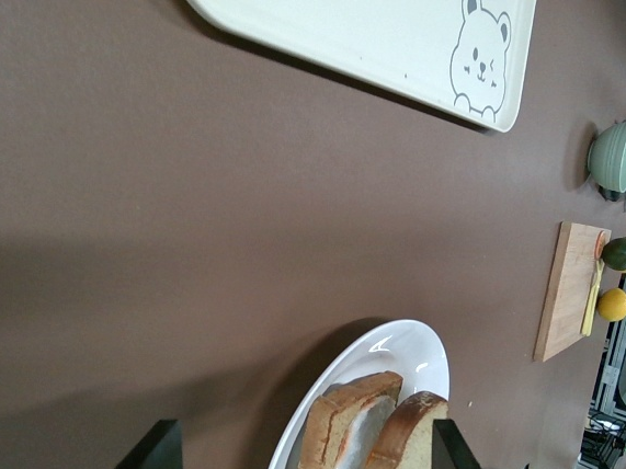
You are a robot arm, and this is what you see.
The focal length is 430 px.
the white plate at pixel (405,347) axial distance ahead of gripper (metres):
0.175
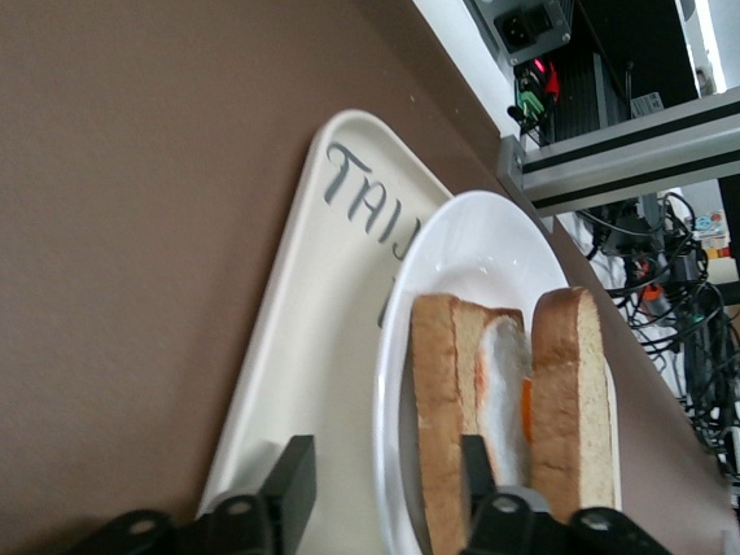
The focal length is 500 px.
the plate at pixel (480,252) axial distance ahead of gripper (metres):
0.093
